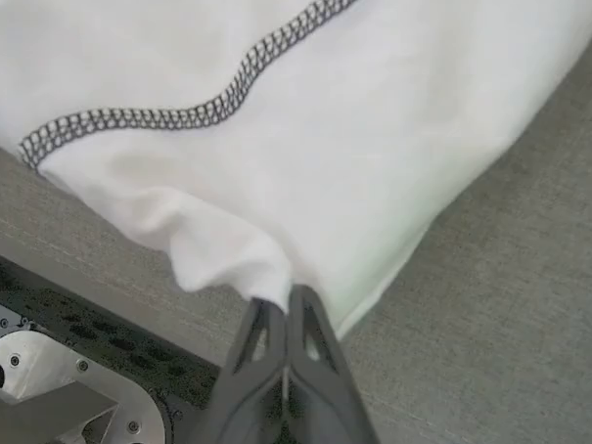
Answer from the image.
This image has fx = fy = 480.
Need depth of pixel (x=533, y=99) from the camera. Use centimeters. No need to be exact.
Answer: 10cm
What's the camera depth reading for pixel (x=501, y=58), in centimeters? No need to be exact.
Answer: 10cm
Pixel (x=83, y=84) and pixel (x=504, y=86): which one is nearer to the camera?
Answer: pixel (x=504, y=86)
